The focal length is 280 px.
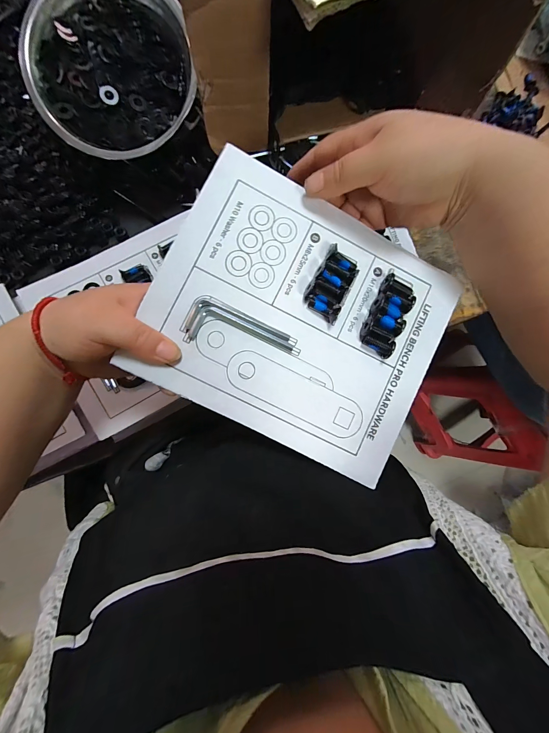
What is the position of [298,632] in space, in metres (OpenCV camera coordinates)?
(0.013, 0.140, 0.148)

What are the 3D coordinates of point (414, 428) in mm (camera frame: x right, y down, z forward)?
(589, 259, 1173)

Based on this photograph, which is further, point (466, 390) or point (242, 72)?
point (466, 390)

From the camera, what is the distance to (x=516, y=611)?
148mm

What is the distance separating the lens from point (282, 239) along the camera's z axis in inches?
8.75

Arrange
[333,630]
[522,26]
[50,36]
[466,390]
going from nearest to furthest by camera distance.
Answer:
[333,630]
[522,26]
[50,36]
[466,390]

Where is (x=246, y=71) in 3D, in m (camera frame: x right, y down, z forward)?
(-0.031, -0.319, 0.303)

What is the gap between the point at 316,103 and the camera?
415mm

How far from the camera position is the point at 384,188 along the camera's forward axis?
0.634 feet

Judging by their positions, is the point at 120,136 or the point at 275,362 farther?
the point at 120,136

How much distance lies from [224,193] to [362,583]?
282 mm

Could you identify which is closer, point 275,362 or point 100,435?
point 275,362

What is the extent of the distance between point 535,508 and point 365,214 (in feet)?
0.857

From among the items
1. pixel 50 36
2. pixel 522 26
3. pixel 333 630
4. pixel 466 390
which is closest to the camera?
pixel 333 630

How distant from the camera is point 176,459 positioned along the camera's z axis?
1.054 ft

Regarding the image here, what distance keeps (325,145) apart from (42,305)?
0.249 metres

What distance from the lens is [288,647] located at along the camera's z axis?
0.143 m

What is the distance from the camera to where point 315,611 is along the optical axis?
0.155m

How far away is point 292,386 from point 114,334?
0.131m

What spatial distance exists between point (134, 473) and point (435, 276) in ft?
1.167

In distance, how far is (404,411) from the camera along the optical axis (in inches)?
8.95

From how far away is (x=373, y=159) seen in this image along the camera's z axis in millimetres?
182
